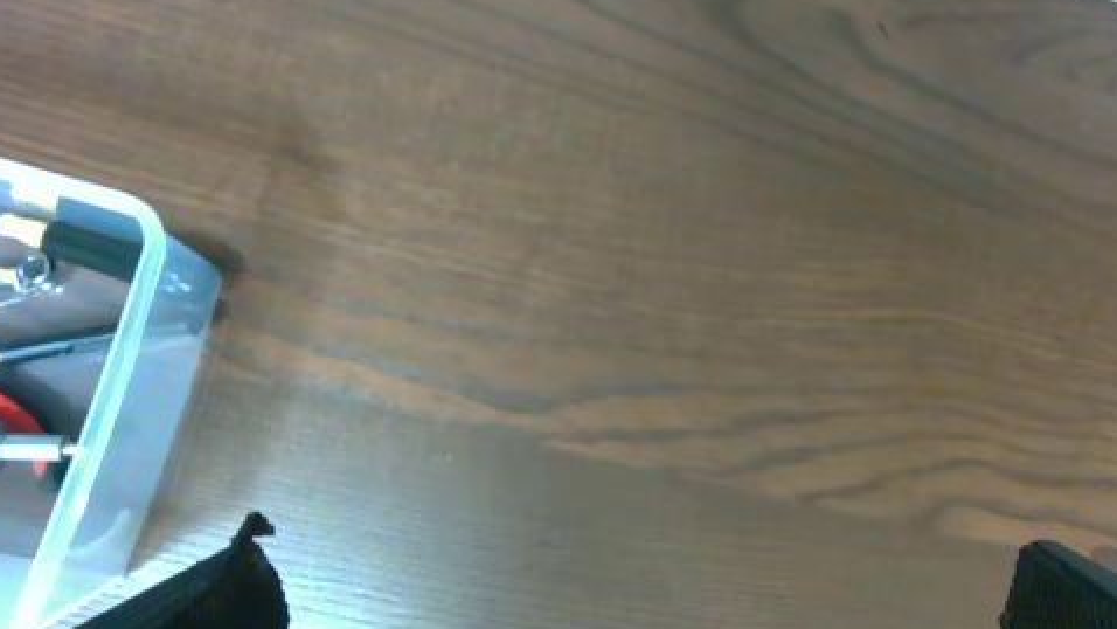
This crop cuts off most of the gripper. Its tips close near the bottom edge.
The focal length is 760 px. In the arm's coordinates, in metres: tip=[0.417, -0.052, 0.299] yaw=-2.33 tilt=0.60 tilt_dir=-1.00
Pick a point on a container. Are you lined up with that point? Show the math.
Container: pixel (15, 548)
Going straight down, the gripper lands at: (545, 479)
Gap right in the picture ≈ -0.252 m
Gap up in the picture ≈ -0.034 m
Picture right, in the arm's axes = (cos(yaw), sin(yaw)) = (cos(-2.33), sin(-2.33)) = (-0.688, -0.725)
Picture up, in the arm's axes = (-sin(yaw), cos(yaw)) = (0.725, -0.688)
Move = gap right × picture right + gap up × picture up = -0.252 × (-0.688, -0.725) + (-0.034) × (0.725, -0.688) = (0.149, 0.206) m
Target = tip + move = (0.417, -0.052) + (0.149, 0.206) = (0.566, 0.154) m
Length of the move = √(0.149² + 0.206²) = 0.254 m
Lined up (within 0.02 m)? 0.254 ≥ 0.02, so no
